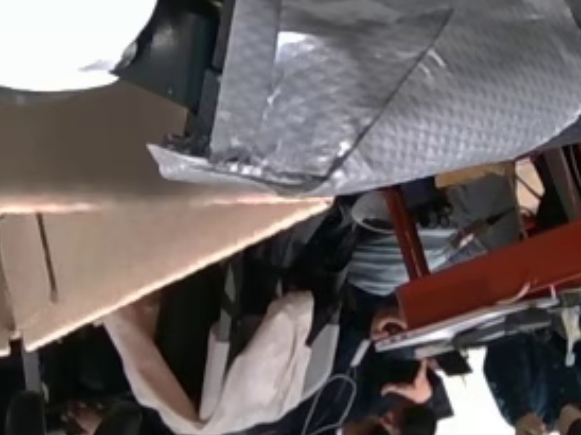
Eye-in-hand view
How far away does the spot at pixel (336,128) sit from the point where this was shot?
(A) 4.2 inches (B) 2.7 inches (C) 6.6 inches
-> A
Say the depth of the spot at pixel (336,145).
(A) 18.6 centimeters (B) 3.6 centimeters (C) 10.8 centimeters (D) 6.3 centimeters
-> C
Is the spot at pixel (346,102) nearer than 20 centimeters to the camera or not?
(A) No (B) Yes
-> B
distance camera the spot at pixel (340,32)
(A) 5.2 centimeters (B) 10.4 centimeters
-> B
